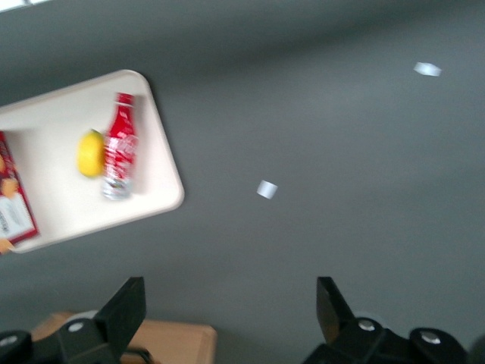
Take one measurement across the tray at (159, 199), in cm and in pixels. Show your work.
Actual size: about 27.4 cm
Opposite edges: (56, 90), (96, 230)
Size in pixels = sqrt((96 - 56)^2 + (230 - 90)^2) = 146 px
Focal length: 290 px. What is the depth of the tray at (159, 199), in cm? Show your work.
Depth = focal length * actual size / size in pixels = 290 * 27.4 / 146 = 54.4 cm
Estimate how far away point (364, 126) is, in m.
0.557
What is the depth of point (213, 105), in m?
0.545
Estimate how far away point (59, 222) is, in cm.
57.0
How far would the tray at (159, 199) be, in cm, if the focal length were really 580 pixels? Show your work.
Depth = focal length * actual size / size in pixels = 580 * 27.4 / 146 = 108.8 cm
